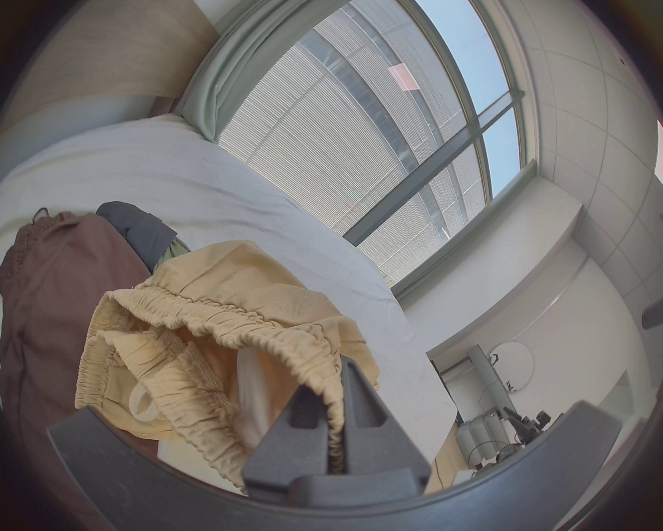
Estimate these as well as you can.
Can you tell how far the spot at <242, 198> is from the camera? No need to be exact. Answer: 614 mm
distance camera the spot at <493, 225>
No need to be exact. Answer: 1681 mm
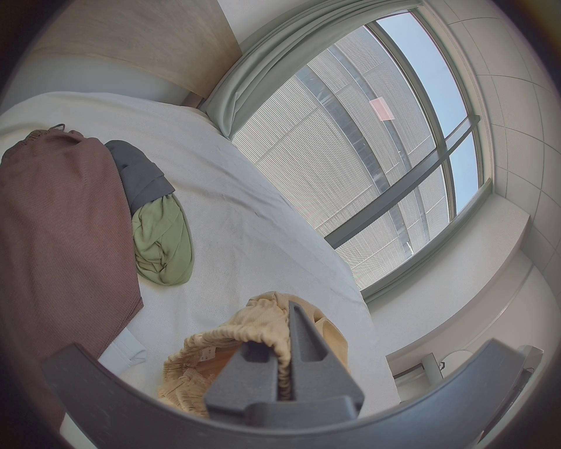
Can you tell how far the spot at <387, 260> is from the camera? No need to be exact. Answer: 1644 mm
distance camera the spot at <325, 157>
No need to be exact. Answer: 1135 mm
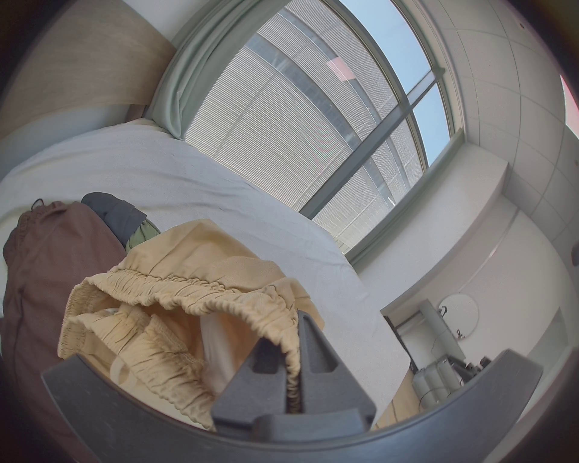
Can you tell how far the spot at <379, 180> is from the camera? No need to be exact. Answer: 1614 mm
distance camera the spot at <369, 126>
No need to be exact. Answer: 1281 mm
